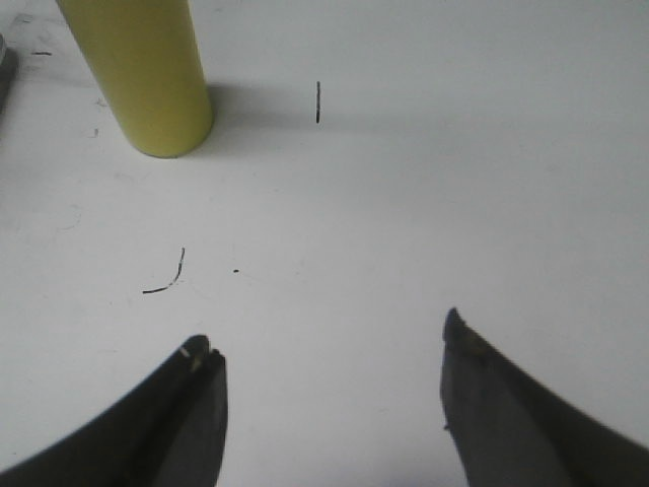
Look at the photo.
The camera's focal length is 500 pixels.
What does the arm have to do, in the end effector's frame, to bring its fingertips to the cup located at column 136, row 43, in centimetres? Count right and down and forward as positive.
-9.6, -7.1, 16.9
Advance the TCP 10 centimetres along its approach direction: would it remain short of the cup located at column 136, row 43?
Yes
